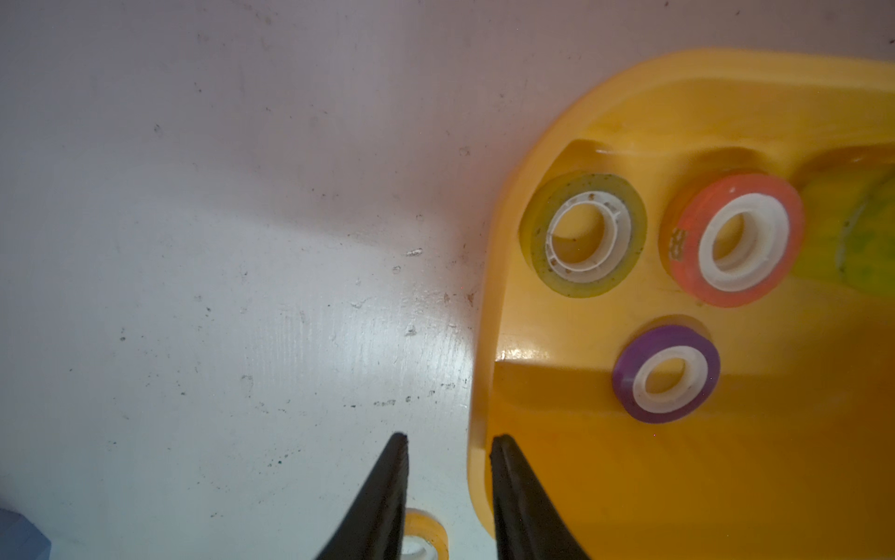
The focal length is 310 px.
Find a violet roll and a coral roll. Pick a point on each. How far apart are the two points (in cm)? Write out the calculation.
Violet roll: pixel (621, 379), depth ≈ 16.6 cm
Coral roll: pixel (683, 242), depth ≈ 13.4 cm
Gap in the image plane ≈ 6.5 cm
Depth gap = 16.6 - 13.4 = 3.2 cm
Total distance = sqrt(gap in the image plane^2 + depth gap^2) = sqrt(6.5^2 + 3.2^2) = 7.2 cm
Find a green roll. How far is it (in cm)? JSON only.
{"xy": [534, 237], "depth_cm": 13.1}
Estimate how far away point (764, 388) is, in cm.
17.8
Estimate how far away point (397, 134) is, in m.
0.131
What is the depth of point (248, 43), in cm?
12.0
